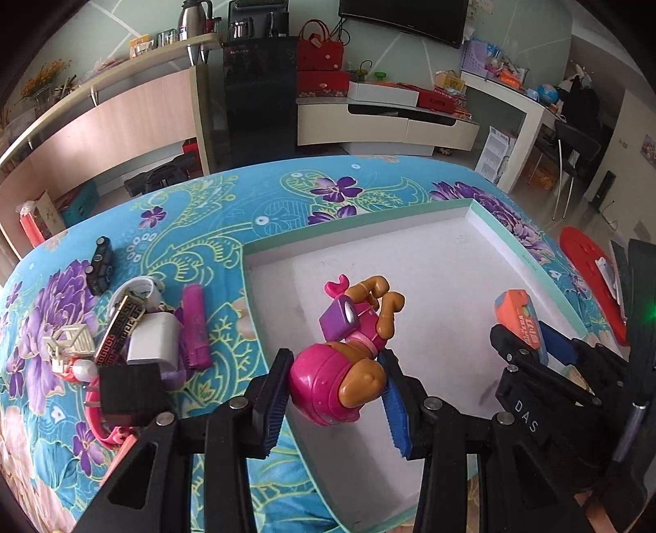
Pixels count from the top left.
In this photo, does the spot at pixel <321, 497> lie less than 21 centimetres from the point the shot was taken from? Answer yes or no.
Yes
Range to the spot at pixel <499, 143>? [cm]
119.5 centimetres
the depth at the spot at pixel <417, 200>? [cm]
31.4 centimetres
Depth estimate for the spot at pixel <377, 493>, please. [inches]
4.8 inches
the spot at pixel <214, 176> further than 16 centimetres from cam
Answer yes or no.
Yes
